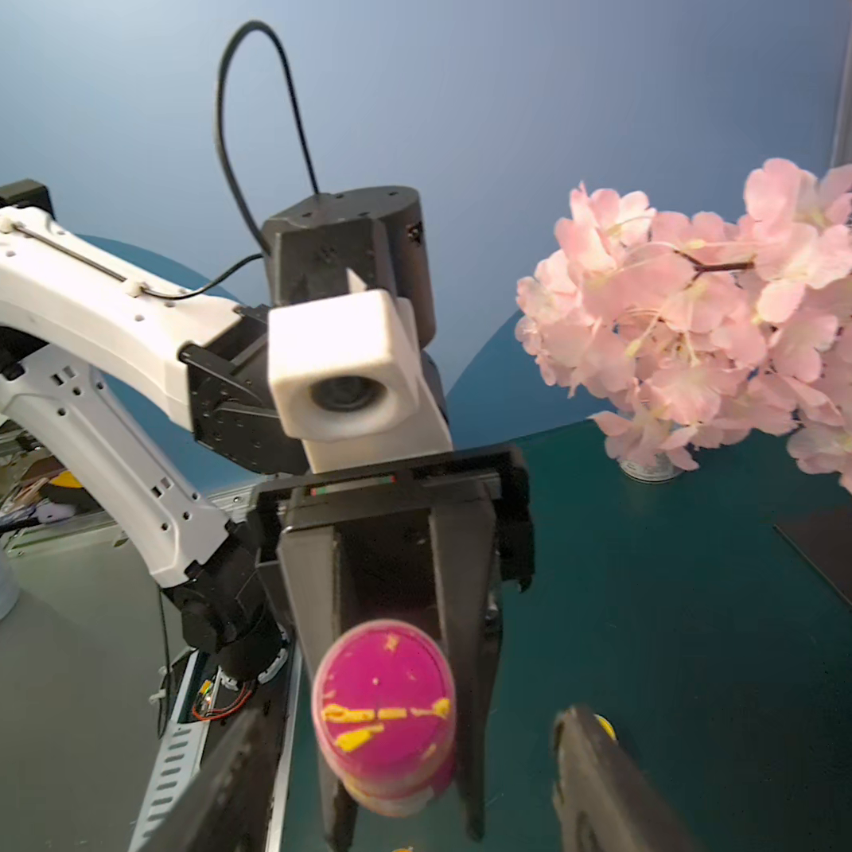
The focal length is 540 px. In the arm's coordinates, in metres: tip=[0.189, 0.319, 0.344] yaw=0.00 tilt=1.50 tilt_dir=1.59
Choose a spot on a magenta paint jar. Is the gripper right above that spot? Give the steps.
Magenta paint jar: at (383, 693)
Spot straight below the gripper: (420, 792)
Offset right in the picture ~ -0.006 m
Offset up in the picture ~ 0.014 m
Picture right, in the arm's axes = (cos(yaw), sin(yaw)) = (cos(0.00), sin(0.00)) = (1.000, 0.000)
Picture up, in the arm's axes = (-sin(yaw), cos(yaw)) = (0.000, 1.000)
Move = offset right * picture right + offset up * picture up = -0.006 * (1.000, 0.000) + 0.014 * (0.000, 1.000) = (-0.006, 0.014) m
Goal = tip + move = (0.189, 0.319) + (-0.006, 0.014) = (0.183, 0.333) m
Length of the move = sqrt((-0.006)**2 + 0.014**2) = 0.015 m
Lined up (within 0.02 m)? 0.015 < 0.02, so yes
